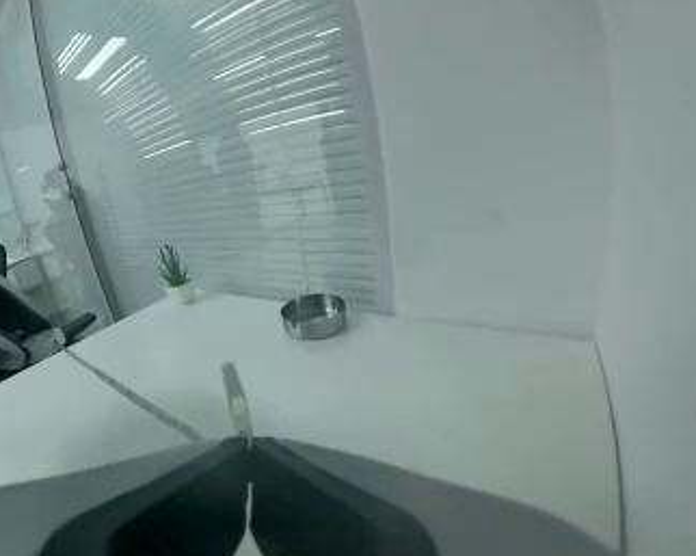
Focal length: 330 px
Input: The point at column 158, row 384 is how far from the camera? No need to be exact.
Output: approximately 15 in
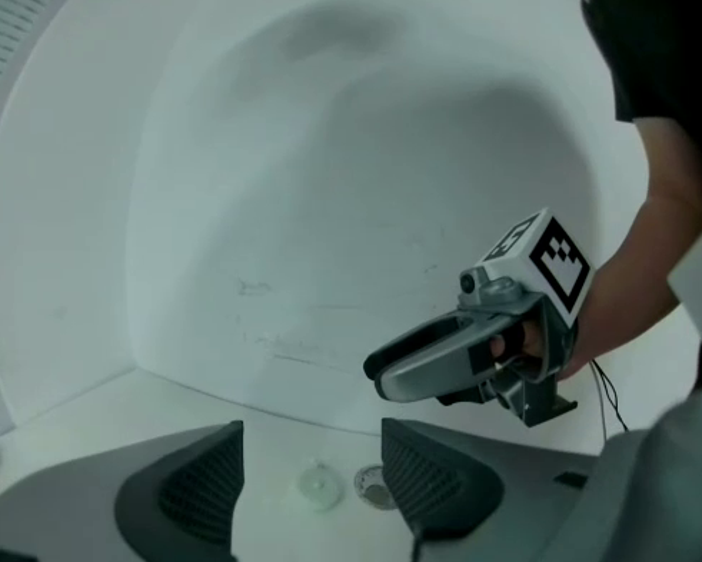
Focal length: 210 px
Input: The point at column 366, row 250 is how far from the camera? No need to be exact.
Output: approximately 11 in
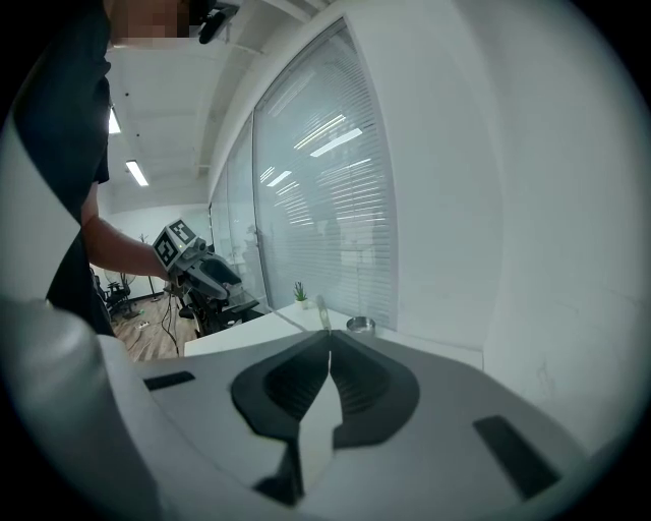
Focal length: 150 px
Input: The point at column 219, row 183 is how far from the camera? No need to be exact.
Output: approximately 84 in
